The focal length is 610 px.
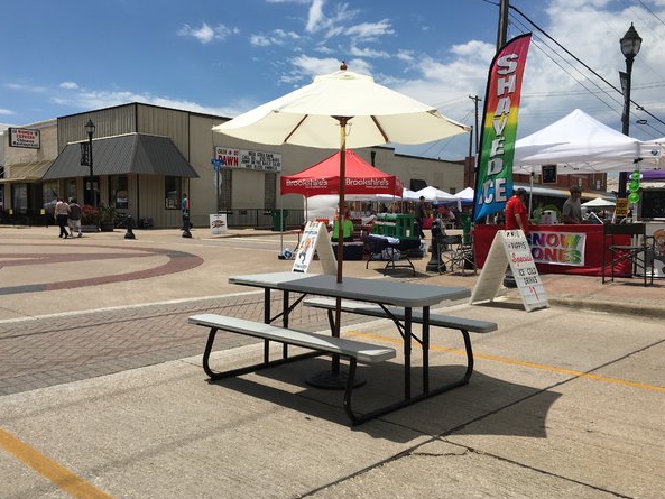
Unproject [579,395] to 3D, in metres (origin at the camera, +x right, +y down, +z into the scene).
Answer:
(1.99, 1.18, 4.90)

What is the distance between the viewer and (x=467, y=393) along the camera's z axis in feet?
16.2

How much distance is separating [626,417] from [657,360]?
2.07 m

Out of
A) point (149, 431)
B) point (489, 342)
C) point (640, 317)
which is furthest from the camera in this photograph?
point (640, 317)

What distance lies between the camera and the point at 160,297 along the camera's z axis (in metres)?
9.61

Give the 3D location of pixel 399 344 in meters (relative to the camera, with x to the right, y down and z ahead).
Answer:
(0.74, 1.04, 6.63)

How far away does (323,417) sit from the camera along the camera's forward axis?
4326 mm

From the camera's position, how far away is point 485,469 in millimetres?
3453

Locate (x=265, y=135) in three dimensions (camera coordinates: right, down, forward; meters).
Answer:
(-0.67, -1.14, 6.04)

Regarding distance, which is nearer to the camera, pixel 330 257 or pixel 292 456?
pixel 292 456

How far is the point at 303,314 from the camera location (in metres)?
8.53

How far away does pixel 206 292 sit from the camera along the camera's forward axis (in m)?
10.4

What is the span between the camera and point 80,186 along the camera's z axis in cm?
3623

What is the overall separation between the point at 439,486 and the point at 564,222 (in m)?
12.9

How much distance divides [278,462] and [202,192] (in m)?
32.6

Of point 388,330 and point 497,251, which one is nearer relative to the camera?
point 388,330

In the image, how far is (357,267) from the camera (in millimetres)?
14651

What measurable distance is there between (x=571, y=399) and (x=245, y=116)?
356 centimetres

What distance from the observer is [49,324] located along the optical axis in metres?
7.36

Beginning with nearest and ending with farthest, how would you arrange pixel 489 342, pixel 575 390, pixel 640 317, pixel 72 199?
1. pixel 575 390
2. pixel 489 342
3. pixel 640 317
4. pixel 72 199

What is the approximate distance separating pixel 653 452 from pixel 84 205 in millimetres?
33201

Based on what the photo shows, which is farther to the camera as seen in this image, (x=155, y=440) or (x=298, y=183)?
(x=298, y=183)

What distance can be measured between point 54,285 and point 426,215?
24.0 m
